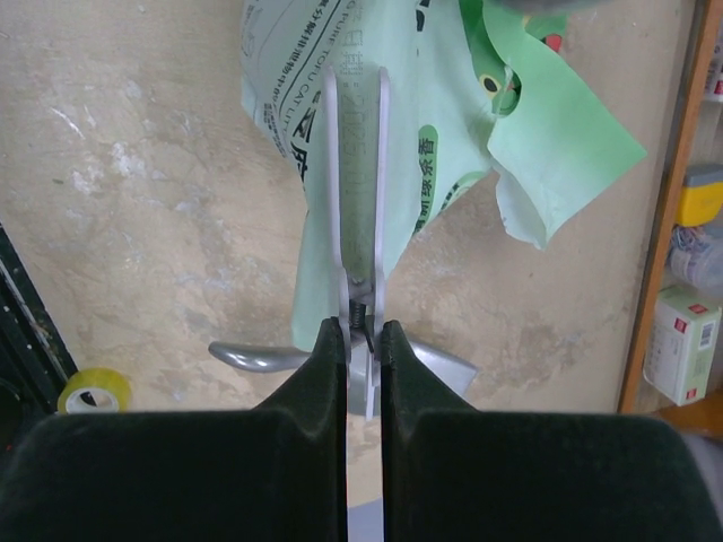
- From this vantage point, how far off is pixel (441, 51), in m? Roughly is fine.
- Around 0.20 metres
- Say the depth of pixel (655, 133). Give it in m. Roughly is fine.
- Around 0.38 metres
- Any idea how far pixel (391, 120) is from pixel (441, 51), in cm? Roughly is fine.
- Around 7 centimetres
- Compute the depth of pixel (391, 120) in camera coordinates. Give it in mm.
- Around 145 millimetres
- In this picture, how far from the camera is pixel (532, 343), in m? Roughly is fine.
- Around 0.45 metres
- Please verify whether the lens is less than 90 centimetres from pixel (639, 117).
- Yes
